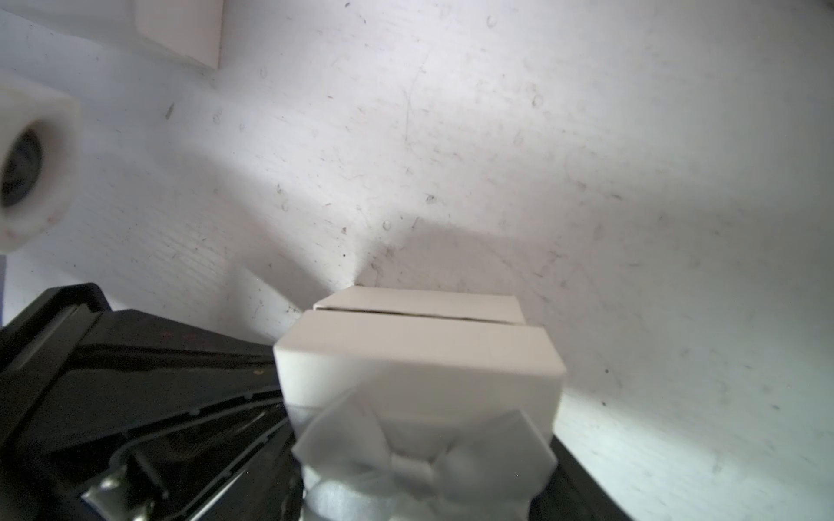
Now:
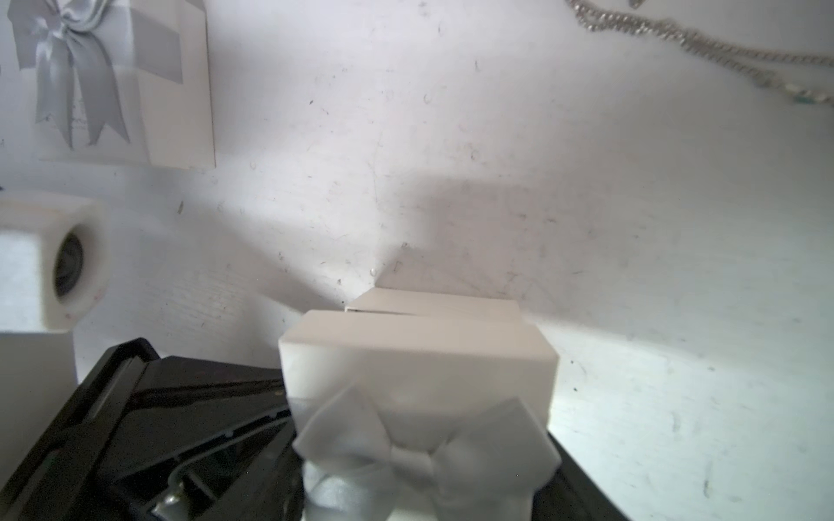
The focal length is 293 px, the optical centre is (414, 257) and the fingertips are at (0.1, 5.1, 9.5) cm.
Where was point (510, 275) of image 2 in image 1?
[552, 256]
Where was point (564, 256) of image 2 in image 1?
[623, 242]
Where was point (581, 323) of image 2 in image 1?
[627, 326]
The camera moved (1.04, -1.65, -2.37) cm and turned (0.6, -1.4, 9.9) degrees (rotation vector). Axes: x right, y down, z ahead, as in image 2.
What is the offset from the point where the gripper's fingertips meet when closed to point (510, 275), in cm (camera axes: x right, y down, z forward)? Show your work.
In image 1: (552, 256)
Lens distortion: small
Without the rotation = (552, 256) rotated by (-0.6, 1.4, -9.9) degrees = (559, 234)
Disparity in x = 559 - 510 = 49 px
Pixels from centre = 559 - 414 = 145 px
Depth = (focal length × move right - pixels from centre × move ahead) / disparity = (293 × 1.04 - 145 × (-2.37)) / 49 = (304.72 - (-343.65)) / 49 = 648.37 / 49 = 13.2 cm
Right of the camera = (x - centre x) × depth / focal length = (510 - 414) × 13.2 / 293 = 4.3 cm
Down from the camera = (y - centre y) × depth / focal length = (275 - 257) × 13.2 / 293 = 0.8 cm
From the fingertips = (right, down, depth) - fingertips = (4.3, 0.8, 13.2) - (0.1, 5.1, 9.5) = (4.2, -4.3, 3.7) cm
Would closing now pinch that exact spot? no
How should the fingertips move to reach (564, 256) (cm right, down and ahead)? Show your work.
In image 1: (623, 242)
Lens distortion: small
Without the rotation = (623, 242) rotated by (-0.6, 1.4, -9.9) degrees = (628, 208)
Disparity in x = 628 - 564 = 64 px
Pixels from centre = 628 - 414 = 214 px
Depth = (focal length × move right - pixels from centre × move ahead) / disparity = (293 × 1.04 - 214 × (-2.37)) / 64 = (304.72 - (-507.18)) / 64 = 811.9 / 64 = 12.7 cm
Right of the camera = (x - centre x) × depth / focal length = (564 - 414) × 12.7 / 293 = 6.5 cm
Down from the camera = (y - centre y) × depth / focal length = (256 - 257) × 12.7 / 293 = 0.0 cm
From the fingertips = (right, down, depth) - fingertips = (6.5, 0.0, 12.7) - (0.1, 5.1, 9.5) = (6.4, -5.1, 3.2) cm
Would closing now pinch that exact spot? no
